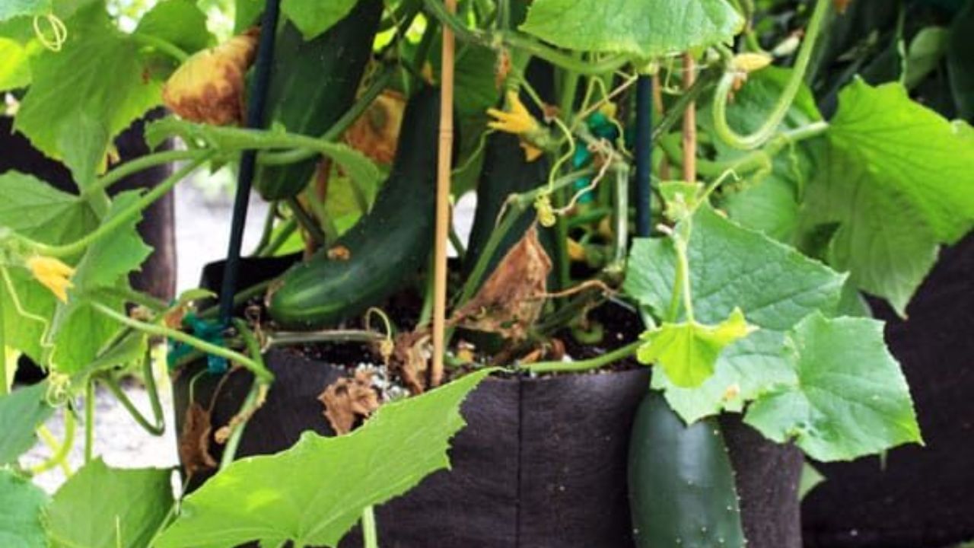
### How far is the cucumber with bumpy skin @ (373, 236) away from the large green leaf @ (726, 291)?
~0.23 m

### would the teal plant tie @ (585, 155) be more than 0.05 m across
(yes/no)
No

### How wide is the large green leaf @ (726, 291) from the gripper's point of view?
~0.12 m

